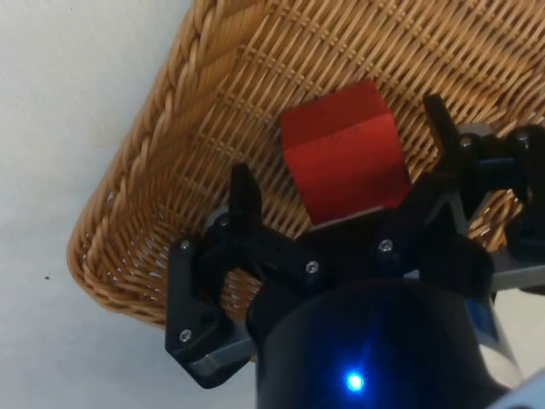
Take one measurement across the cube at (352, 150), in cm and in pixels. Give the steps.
Physical size ≈ 4.9 cm
Edge pixels: (289, 169), (398, 137)
Size in pixels = sqrt((398 - 289)^2 + (169 - 137)^2) = 114 px
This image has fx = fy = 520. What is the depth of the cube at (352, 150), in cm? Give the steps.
Distance from the camera = focal length * physical size / size in pixels = 520 * 4.9 / 114 = 22.4 cm
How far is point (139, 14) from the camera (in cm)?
25.8
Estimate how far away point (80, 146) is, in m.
0.295
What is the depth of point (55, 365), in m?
0.389
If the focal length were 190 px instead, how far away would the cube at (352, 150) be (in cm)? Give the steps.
Distance from the camera = focal length * physical size / size in pixels = 190 * 4.9 / 114 = 8.2 cm
